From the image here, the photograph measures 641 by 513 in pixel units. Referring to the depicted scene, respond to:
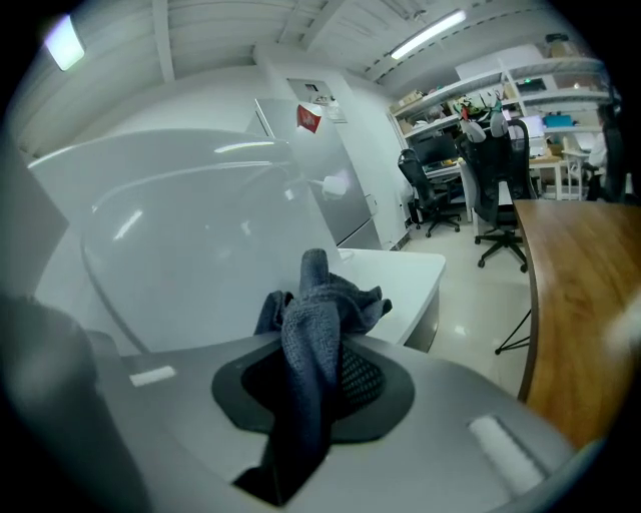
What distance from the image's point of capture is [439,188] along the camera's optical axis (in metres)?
1.643

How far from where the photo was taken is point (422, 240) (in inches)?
67.31

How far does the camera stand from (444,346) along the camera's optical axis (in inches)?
25.44

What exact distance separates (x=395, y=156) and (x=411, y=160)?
0.769 meters

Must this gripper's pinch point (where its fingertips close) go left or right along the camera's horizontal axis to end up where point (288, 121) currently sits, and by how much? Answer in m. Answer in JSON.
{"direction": "left", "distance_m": 0.147}

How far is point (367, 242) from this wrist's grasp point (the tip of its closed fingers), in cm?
93.9

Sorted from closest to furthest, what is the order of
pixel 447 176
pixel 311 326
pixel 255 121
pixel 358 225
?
pixel 311 326 → pixel 255 121 → pixel 358 225 → pixel 447 176

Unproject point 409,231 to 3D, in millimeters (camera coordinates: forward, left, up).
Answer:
(2086, -1358, 334)

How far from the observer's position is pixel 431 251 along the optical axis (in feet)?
4.748

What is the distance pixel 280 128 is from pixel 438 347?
143.8cm

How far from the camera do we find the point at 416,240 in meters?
1.783

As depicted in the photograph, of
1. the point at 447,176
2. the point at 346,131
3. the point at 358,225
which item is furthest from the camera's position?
the point at 447,176

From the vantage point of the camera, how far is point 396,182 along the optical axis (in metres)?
1.969

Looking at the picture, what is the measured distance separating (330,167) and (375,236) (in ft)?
1.868

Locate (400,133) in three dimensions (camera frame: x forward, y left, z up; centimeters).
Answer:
(198.9, -137.2, 205.6)

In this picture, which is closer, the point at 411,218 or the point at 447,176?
the point at 447,176

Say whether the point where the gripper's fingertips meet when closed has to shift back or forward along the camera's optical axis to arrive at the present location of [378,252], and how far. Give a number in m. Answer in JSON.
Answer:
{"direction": "forward", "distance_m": 0.218}

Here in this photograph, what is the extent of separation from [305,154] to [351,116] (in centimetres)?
122.4

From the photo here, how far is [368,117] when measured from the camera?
5.394 ft

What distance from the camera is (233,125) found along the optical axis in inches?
37.32

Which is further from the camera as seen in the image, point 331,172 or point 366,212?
point 366,212

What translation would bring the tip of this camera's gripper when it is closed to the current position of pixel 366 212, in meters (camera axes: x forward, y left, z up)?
(0.872, -0.320, 0.331)

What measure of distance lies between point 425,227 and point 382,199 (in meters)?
0.981

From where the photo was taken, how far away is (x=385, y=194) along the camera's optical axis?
1.585m

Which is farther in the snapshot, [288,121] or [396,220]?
[396,220]

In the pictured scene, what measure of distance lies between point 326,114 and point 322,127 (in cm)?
15.3

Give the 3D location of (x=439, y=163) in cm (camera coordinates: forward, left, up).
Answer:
(169.6, -177.9, 134.4)
